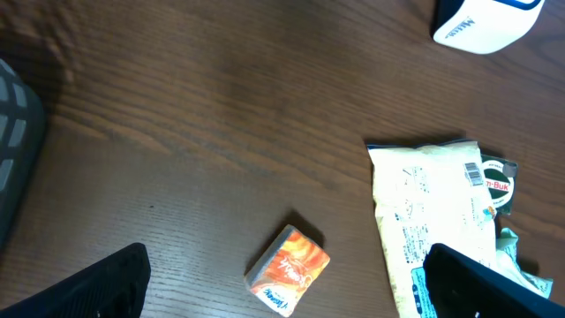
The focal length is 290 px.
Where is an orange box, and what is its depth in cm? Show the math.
Position in the image: (293, 261)
Endpoints: (263, 301), (311, 241)
Size in the image = sqrt((311 - 263)**2 + (301 - 241)**2) = 77 px
Actual size ~ 7.3 cm
Distance from the camera = focal length * actual size / size in the image = 290 * 7.3 / 77 = 27.5 cm
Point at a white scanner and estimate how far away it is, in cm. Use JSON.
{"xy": [481, 25], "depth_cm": 30.0}
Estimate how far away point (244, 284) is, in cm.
29.7
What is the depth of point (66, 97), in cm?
26.6
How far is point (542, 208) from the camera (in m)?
0.371
